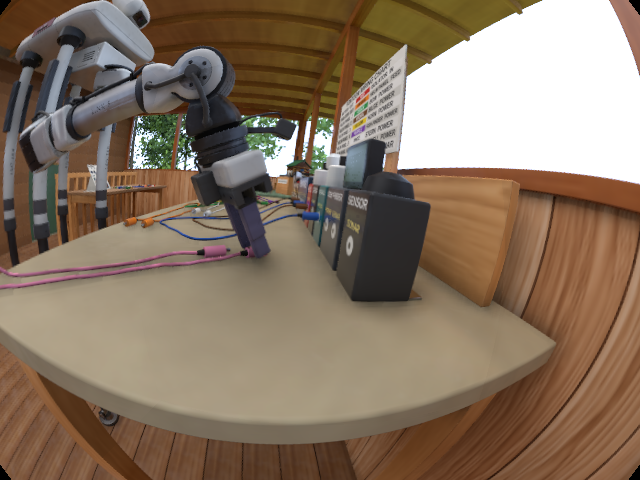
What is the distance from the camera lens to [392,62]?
1.622 ft

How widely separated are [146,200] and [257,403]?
18.681 ft

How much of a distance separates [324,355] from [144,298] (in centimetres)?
16.1

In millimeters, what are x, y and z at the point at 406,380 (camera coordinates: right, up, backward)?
(56, -90, -126)

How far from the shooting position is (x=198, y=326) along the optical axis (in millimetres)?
150

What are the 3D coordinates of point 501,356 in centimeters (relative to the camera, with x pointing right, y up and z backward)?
(15.7, -10.1, -14.3)

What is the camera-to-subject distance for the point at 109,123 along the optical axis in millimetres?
187

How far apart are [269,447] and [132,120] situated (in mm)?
6159

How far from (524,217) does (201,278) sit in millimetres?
416

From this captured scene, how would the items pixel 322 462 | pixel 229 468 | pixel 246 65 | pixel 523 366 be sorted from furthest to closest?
pixel 246 65 > pixel 322 462 > pixel 229 468 > pixel 523 366

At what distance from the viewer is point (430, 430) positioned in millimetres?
228

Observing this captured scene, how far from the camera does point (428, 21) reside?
1.185 metres

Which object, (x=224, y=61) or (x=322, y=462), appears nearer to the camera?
(x=224, y=61)

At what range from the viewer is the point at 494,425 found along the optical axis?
0.667ft

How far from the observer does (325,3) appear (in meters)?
1.221

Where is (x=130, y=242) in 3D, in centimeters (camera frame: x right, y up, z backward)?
(-29.4, -0.4, -28.3)

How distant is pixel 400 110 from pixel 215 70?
0.430m

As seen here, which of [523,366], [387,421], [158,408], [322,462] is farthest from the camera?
[322,462]

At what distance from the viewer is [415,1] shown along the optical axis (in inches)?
39.13

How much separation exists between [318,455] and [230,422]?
3.048 feet

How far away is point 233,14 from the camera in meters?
1.303

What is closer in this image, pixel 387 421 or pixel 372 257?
pixel 387 421

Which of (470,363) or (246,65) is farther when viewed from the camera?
(246,65)
